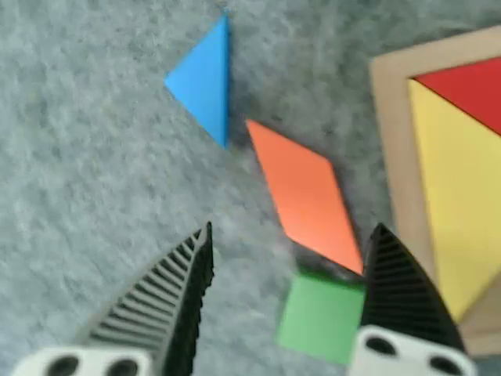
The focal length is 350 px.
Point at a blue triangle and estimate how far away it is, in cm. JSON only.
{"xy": [204, 77], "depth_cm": 13.4}
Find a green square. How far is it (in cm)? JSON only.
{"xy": [321, 316], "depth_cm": 14.4}
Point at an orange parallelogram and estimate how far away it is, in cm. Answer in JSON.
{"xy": [306, 191], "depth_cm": 13.6}
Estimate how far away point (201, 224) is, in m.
0.153
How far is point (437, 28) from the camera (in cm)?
12.9
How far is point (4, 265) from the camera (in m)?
0.168
